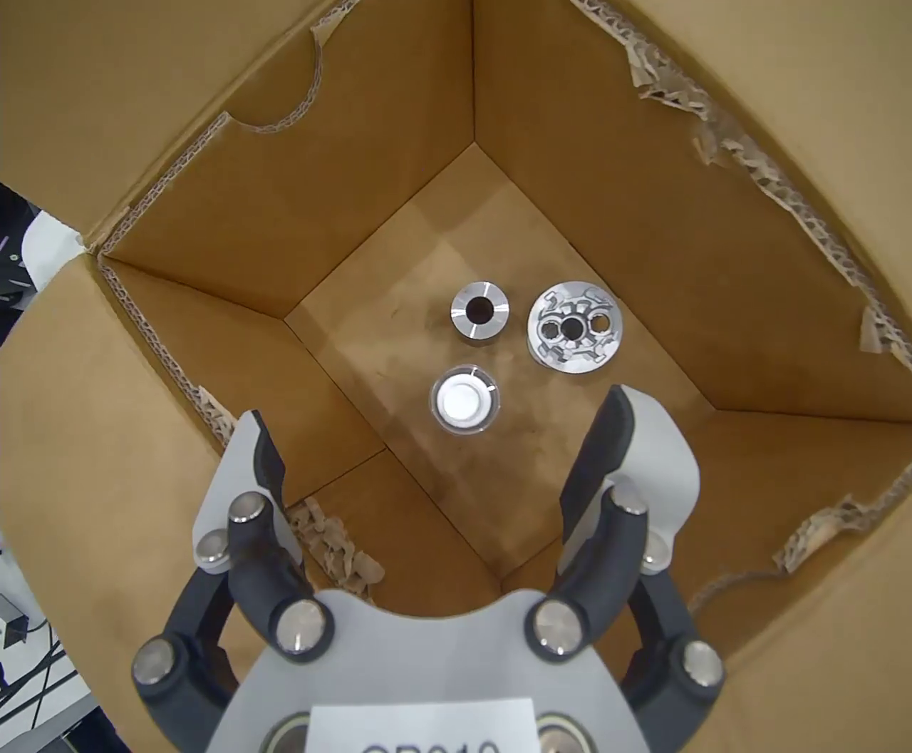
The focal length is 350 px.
1. Please work out how wide the small cylinder at pixel 479,309 is. I need it in millimetres. Roughly is fine.
38 mm
2. What depth does the camera see the small cylinder at pixel 479,309 at in millimetres? Roughly is fine.
227 mm
3. The white sticker at pixel 479,725 or the cardboard box at pixel 283,184: which one is farther away from the camera?
the cardboard box
4. Using depth, how far is the cardboard box at pixel 283,184 from the small cylinder at pixel 479,309 in millimetres? Roughly is fine.
136 mm
